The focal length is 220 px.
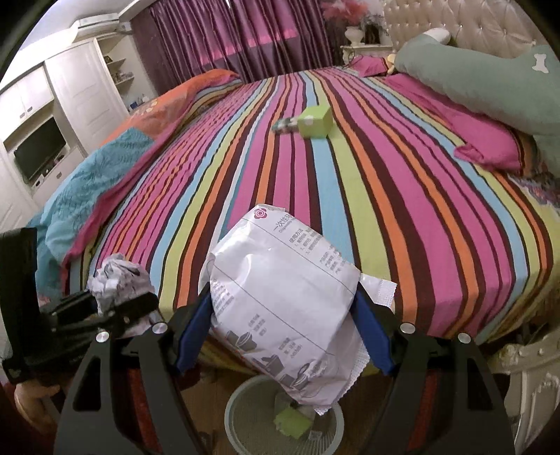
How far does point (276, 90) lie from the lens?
85.9 centimetres

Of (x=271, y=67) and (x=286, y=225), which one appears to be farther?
(x=271, y=67)

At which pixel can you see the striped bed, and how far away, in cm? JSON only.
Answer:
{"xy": [350, 174], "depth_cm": 31.3}

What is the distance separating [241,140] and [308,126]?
0.622ft

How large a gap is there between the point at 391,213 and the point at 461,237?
98mm

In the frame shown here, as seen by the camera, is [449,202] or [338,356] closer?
[338,356]

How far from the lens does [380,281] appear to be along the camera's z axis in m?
0.120

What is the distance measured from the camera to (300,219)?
27.7cm

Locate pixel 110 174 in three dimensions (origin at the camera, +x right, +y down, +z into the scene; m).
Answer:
(-0.527, -0.168, 0.480)

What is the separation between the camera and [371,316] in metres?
0.083

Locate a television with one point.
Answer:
(38,154)

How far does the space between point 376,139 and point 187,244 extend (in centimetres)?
38.9

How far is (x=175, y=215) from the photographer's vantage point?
0.366 m

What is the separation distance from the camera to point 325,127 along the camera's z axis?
1.299ft

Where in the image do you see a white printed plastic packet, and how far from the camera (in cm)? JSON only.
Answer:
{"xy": [280, 300], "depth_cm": 9.5}

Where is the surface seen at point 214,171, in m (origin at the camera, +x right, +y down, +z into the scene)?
(-0.150, -0.126, 0.432)

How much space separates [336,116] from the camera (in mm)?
477

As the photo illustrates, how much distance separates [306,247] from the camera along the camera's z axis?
0.353 ft

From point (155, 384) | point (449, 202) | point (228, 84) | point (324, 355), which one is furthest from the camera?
point (228, 84)

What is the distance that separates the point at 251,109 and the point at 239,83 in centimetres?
90.7
